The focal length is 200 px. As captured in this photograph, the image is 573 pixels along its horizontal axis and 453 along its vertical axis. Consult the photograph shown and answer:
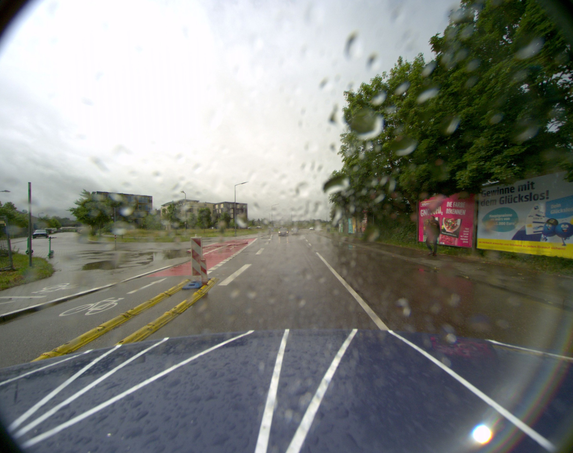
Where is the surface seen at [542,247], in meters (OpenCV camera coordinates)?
(7.86, 0.58, 6.20)

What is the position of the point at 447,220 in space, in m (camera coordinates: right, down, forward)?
(7.99, -0.41, 10.02)

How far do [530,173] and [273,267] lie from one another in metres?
7.96

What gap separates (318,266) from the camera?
8.25 metres

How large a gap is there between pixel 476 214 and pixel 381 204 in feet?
20.7

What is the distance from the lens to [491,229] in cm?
785

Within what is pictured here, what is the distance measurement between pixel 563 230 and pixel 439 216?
491cm

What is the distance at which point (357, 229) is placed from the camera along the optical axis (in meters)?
24.1

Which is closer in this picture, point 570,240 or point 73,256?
point 570,240

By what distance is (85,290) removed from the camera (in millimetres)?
5553

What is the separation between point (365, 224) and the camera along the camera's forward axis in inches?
847

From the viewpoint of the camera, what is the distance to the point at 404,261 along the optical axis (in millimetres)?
8993

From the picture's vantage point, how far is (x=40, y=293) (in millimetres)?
5334

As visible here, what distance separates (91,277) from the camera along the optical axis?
285 inches

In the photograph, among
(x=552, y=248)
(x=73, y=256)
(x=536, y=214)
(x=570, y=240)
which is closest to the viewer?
(x=570, y=240)

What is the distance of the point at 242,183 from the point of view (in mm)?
32829

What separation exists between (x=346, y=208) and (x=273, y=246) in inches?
317

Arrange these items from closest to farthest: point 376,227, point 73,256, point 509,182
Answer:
1. point 509,182
2. point 73,256
3. point 376,227

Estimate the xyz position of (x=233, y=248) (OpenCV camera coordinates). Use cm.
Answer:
(-420, 154, 1555)

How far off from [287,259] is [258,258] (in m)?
1.81

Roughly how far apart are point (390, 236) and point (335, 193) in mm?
5477

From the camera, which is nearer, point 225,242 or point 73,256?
point 73,256

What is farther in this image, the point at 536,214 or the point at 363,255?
the point at 363,255
